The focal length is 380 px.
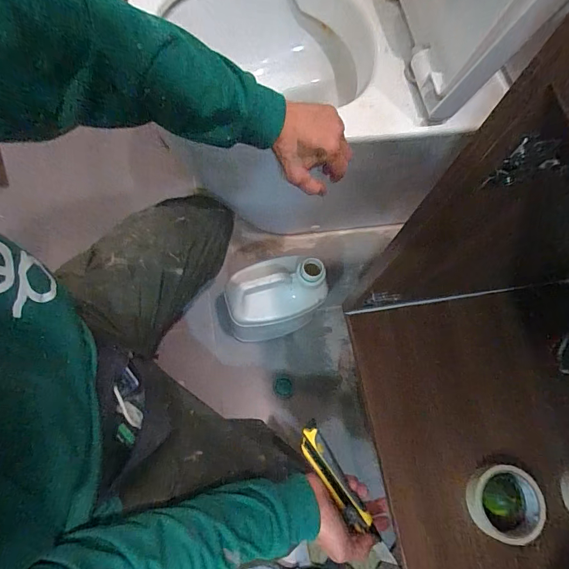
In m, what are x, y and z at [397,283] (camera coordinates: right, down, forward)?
(0.152, -0.001, 0.525)

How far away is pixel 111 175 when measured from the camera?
931 millimetres

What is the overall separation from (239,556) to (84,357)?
0.924 ft

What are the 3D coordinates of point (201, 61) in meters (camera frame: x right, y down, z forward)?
(-0.086, -0.227, 0.398)

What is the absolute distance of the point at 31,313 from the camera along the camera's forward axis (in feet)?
1.237

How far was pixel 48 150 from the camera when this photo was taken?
2.876 feet

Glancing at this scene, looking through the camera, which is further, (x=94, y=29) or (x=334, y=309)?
(x=334, y=309)

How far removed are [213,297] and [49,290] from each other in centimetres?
45.6

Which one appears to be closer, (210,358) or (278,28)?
(278,28)

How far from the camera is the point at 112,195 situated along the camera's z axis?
963 mm

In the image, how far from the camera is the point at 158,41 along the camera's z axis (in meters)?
0.366

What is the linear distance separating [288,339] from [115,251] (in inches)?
16.18

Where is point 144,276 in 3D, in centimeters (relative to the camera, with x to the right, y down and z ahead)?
(-22.3, -1.1, 60.4)

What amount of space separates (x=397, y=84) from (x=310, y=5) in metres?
0.238

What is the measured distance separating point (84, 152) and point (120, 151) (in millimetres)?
81

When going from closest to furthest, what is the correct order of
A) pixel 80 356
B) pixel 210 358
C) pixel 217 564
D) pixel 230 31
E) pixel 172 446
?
pixel 217 564 < pixel 80 356 < pixel 172 446 < pixel 230 31 < pixel 210 358

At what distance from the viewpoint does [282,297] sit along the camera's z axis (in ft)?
2.171

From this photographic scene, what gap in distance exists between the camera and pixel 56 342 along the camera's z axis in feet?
1.326

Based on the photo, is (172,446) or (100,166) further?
(100,166)

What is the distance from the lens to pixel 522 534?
501mm

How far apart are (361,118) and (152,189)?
0.593 m

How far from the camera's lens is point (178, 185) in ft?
3.089

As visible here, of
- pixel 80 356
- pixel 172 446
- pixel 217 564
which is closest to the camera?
pixel 217 564
